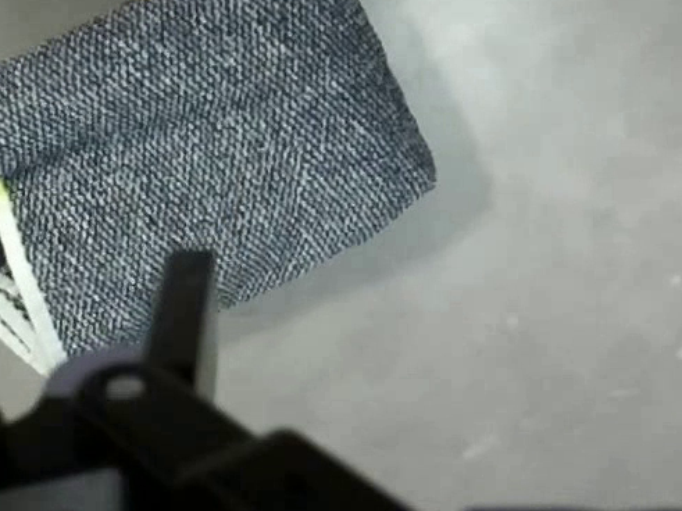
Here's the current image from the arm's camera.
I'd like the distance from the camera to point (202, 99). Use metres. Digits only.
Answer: 0.399
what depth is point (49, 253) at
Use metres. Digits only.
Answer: 0.420
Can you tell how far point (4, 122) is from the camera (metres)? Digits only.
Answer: 0.387
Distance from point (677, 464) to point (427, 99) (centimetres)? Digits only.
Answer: 30.5
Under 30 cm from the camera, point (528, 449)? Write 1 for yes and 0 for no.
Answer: 0
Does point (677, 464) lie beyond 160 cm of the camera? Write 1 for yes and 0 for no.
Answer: 0
